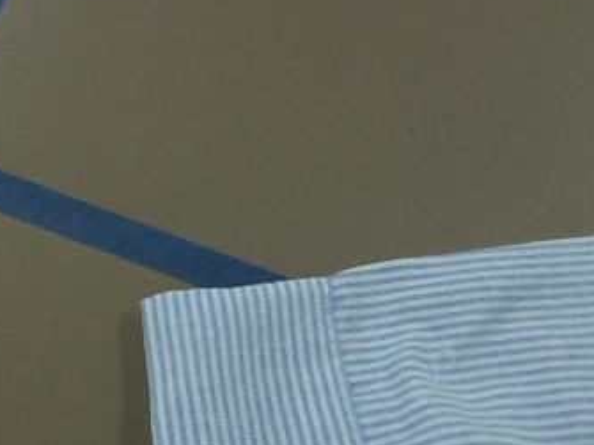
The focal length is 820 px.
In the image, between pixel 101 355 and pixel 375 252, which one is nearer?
pixel 101 355

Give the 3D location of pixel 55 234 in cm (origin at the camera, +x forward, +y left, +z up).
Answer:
(18.6, 5.6, -0.3)

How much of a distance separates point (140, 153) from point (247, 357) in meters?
0.057

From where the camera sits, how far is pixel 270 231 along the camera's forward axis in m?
0.197

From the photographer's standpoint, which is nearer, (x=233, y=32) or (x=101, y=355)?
(x=101, y=355)

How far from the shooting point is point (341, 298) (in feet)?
0.619

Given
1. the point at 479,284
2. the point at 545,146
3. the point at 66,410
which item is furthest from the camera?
the point at 545,146

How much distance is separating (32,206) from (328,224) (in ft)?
0.231

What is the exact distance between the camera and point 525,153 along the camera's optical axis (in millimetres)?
219

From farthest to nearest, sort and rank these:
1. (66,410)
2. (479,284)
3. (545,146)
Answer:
(545,146) → (479,284) → (66,410)

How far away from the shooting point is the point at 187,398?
0.564 feet

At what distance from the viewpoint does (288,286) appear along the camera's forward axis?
0.613 ft

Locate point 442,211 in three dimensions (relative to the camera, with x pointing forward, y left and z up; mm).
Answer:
(207, -35, 2)

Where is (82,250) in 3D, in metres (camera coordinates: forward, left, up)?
(0.185, 0.049, -0.006)

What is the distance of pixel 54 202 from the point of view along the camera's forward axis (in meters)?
0.189

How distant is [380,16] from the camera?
0.752 feet

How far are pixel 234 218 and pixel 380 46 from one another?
0.213 feet

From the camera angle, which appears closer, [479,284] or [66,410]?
[66,410]

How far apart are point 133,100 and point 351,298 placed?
0.073 m

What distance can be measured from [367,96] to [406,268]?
0.049m

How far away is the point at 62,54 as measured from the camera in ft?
0.677

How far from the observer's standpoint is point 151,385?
0.570ft
